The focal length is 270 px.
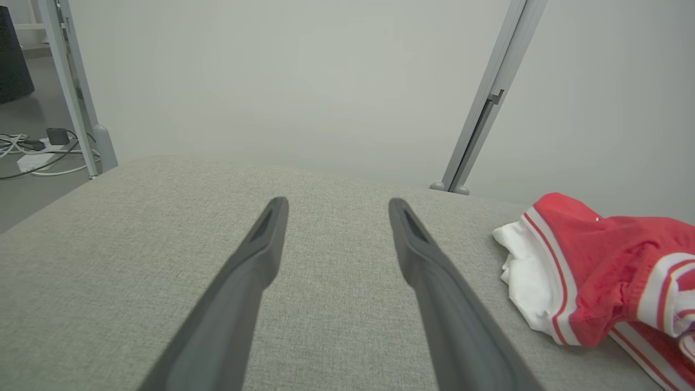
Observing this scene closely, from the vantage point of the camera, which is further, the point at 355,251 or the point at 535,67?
the point at 535,67

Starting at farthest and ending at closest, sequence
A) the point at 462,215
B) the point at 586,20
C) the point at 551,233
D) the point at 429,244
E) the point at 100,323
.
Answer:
the point at 586,20 → the point at 462,215 → the point at 551,233 → the point at 100,323 → the point at 429,244

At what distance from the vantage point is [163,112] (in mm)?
698

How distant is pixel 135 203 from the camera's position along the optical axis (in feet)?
0.98

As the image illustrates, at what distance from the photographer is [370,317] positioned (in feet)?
0.70

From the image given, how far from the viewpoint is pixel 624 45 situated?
535 mm

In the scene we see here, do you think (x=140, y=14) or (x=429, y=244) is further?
(x=140, y=14)

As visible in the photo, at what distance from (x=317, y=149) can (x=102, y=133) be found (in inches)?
24.78

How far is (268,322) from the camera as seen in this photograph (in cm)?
19.9

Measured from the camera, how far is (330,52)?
597 mm

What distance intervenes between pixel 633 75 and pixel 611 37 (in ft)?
0.36

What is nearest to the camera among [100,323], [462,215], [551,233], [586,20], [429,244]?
[429,244]

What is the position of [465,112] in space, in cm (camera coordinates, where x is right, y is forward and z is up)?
(28.8, 64.1, 19.0)

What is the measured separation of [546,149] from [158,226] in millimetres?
823

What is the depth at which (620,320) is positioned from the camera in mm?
184

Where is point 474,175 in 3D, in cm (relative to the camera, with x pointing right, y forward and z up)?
(35.1, 72.6, 4.2)

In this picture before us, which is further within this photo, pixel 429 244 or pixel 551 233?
pixel 551 233

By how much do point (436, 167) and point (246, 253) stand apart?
0.70m

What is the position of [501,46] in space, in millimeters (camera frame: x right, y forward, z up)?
(337, 565, 313)

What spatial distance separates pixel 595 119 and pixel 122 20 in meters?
1.15

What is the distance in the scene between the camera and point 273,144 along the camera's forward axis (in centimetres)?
72.2

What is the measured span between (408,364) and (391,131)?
22.33 inches

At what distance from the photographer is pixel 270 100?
0.66 meters
